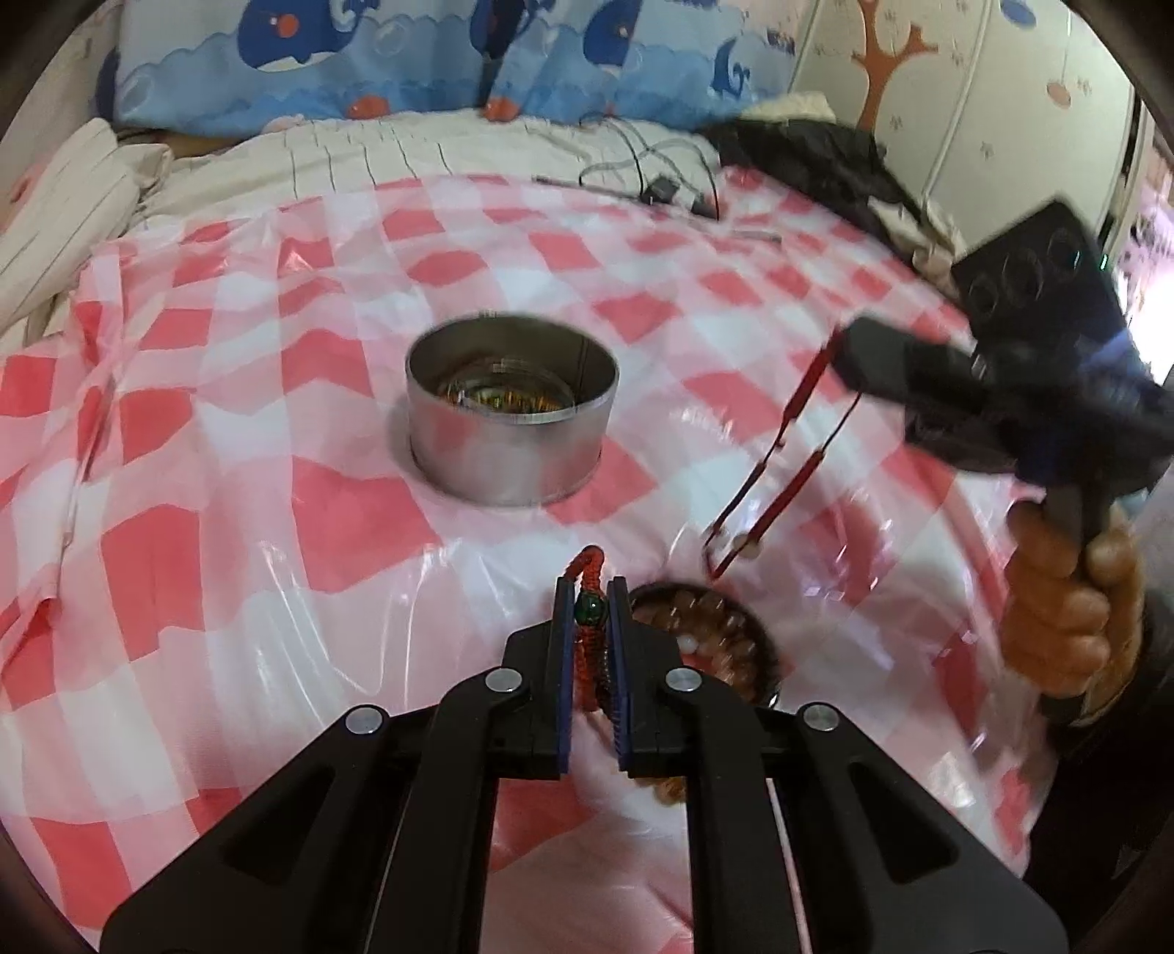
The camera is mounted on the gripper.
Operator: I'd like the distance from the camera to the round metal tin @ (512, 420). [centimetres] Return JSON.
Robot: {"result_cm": 16.7}
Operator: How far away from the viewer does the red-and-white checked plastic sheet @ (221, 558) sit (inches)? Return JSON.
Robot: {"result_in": 4.8}
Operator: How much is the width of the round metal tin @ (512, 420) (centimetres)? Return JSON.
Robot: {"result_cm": 8.8}
